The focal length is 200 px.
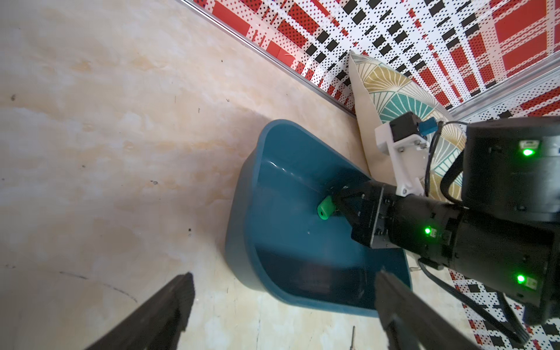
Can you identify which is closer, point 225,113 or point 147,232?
point 147,232

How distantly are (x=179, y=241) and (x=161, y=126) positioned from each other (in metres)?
0.105

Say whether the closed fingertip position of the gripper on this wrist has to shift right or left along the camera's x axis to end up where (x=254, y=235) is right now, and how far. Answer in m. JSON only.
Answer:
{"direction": "left", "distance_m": 0.030}

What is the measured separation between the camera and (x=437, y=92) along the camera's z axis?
579mm

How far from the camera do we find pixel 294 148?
0.811ft

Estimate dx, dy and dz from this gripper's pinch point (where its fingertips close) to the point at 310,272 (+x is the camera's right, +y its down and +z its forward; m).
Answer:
(0.033, 0.061, 0.141)

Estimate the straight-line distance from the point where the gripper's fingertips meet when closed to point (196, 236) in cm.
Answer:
11.0

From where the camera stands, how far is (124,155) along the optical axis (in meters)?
0.164

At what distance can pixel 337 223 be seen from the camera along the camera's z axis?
299mm

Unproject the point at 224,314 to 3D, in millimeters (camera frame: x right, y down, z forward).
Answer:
(-49, 112, 166)

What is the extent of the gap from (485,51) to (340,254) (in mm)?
591

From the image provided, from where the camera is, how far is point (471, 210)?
161mm

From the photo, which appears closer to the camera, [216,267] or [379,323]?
[216,267]

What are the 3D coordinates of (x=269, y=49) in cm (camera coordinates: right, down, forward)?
(-2.9, -25.0, 42.4)

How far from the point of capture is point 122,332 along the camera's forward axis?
63 mm

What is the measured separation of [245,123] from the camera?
0.879 feet

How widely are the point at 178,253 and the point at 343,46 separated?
1.587 ft

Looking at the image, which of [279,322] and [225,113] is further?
[225,113]

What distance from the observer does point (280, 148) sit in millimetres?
246

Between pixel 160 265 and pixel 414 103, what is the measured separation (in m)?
0.452

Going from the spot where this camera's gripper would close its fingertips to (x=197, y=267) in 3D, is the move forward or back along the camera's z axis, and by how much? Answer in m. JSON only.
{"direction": "forward", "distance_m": 0.071}

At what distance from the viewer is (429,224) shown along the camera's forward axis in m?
0.180

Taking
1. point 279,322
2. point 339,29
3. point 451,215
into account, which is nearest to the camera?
point 451,215

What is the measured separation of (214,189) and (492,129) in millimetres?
223

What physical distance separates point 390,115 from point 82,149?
432mm

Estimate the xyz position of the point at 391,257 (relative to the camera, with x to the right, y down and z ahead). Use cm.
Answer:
(15.1, 10.9, 27.3)

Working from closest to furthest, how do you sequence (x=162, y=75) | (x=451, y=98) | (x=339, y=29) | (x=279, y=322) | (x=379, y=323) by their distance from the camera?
1. (x=279, y=322)
2. (x=162, y=75)
3. (x=379, y=323)
4. (x=339, y=29)
5. (x=451, y=98)
